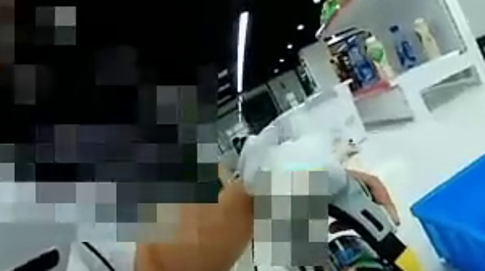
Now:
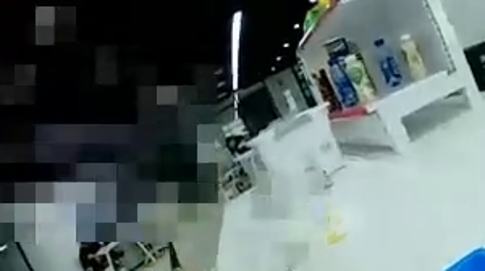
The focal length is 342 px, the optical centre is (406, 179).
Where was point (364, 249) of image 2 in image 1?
[404, 181]
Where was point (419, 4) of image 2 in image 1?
out of view
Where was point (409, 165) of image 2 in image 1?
[432, 126]
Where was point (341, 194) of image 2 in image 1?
[370, 155]
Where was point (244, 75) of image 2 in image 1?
[248, 76]
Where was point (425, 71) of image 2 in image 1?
[439, 51]
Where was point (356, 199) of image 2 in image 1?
[386, 155]
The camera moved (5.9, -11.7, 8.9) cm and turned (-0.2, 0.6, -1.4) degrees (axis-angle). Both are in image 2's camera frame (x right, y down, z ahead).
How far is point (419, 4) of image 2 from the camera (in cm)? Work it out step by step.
In image 1: out of view, so can't triangulate
Depth by eye ≈ 108.8 cm
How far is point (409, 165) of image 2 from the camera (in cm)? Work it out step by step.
In image 1: (432, 126)
Lens distortion: small
With the camera's turn undone = (432, 126) rotated by (0.2, -0.6, 1.4) degrees = (430, 125)
Disparity in y = 125 - 165 = -40 px
Pixels from centre = 125 - 179 = -54 px
Depth = (focal length * move down - pixels from centre * move ahead) / disparity = (342 * (-11.7) - (-54) * 8.9) / (-40) = (-4001.4 - (-480.6)) / (-40) = -3520.8 / (-40) = 88.0 cm
